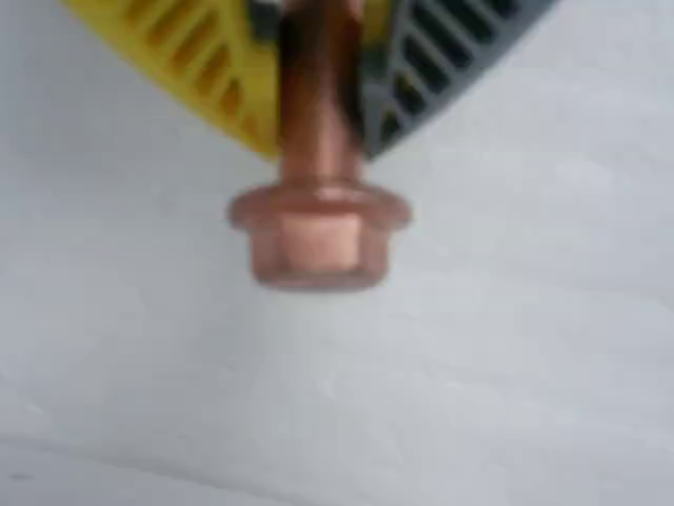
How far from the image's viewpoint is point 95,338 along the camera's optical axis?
21.5cm

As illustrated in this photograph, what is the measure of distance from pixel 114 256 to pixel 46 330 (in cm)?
4.5

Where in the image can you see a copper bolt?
(318,227)

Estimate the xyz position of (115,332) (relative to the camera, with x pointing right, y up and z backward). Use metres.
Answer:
(-0.099, -0.036, -0.215)

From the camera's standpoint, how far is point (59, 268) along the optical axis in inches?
8.47

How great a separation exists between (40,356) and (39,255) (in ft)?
0.15

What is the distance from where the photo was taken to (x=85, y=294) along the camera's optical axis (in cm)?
21.5

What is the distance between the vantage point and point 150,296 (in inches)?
8.41

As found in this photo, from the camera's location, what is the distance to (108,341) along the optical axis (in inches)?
8.44

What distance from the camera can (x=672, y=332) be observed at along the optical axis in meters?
0.19

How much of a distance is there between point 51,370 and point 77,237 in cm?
6.1

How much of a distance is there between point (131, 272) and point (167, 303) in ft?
0.07

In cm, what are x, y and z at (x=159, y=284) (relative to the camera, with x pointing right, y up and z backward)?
(-7.9, -1.4, -21.3)

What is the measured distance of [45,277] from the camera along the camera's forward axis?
0.21 metres

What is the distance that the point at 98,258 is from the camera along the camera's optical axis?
215mm
